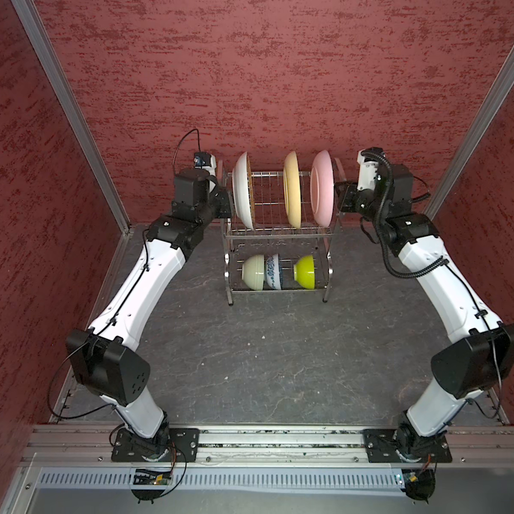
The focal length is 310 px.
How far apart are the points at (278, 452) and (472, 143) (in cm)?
105.8
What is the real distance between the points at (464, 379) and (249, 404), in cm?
53.1
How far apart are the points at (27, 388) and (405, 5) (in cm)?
127.0
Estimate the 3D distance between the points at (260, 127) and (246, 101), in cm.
8.7
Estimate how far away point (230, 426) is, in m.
0.797
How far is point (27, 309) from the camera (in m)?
0.746
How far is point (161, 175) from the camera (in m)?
1.091
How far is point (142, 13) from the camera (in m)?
0.725
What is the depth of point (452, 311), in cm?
48.5
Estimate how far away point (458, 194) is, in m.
1.057
